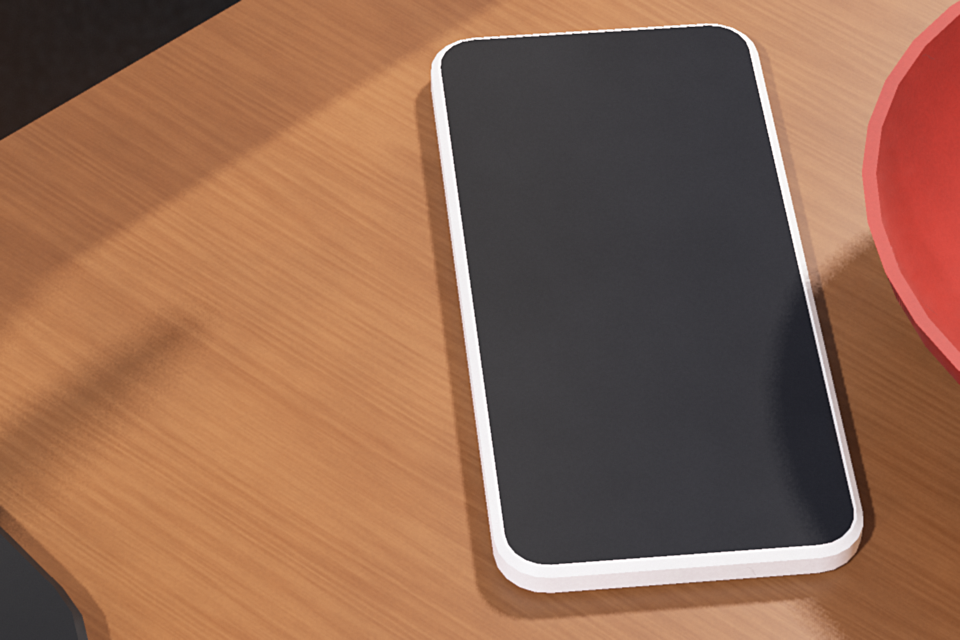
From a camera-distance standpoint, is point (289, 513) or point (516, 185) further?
point (516, 185)

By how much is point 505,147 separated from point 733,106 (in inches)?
2.13

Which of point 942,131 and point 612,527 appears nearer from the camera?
point 612,527

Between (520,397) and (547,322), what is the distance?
0.072ft

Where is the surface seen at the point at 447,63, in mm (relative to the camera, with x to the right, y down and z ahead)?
(-8, -59, 768)

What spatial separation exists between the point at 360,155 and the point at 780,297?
0.346 feet

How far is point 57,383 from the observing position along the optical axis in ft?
2.338

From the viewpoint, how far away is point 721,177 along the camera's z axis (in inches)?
29.33

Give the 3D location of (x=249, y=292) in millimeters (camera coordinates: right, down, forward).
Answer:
(-51, -6, 731)

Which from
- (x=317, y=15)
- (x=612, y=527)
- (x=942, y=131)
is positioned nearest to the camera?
(x=612, y=527)

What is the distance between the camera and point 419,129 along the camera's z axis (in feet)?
2.510

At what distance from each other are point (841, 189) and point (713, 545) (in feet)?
0.375

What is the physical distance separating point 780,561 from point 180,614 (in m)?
0.122

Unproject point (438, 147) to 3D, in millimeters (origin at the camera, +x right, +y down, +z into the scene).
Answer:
(-10, -40, 761)

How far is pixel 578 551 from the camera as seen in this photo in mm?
674

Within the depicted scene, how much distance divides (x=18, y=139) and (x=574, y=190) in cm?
12.9

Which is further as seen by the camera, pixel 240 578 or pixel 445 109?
pixel 445 109

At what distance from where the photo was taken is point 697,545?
676 millimetres

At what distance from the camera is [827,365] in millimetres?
710

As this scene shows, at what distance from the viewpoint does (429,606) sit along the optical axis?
2.214 ft

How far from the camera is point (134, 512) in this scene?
0.690 metres

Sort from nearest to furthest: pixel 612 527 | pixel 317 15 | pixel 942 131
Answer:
pixel 612 527 → pixel 942 131 → pixel 317 15

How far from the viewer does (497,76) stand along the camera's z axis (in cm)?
76.5
